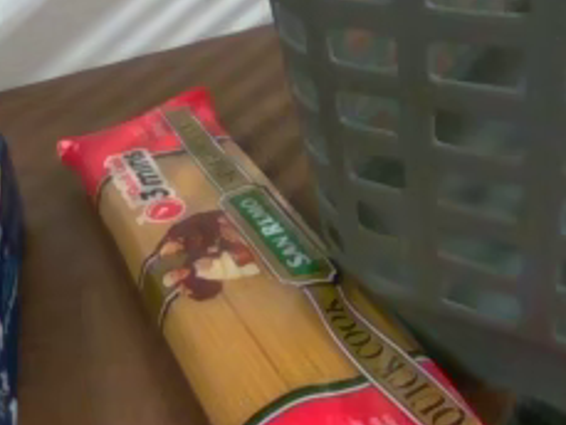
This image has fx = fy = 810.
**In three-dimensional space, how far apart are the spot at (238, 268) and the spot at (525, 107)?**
Approximately 0.149 m.

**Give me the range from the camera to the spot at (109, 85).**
Approximately 0.583 m.

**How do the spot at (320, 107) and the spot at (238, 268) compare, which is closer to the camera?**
The spot at (320, 107).

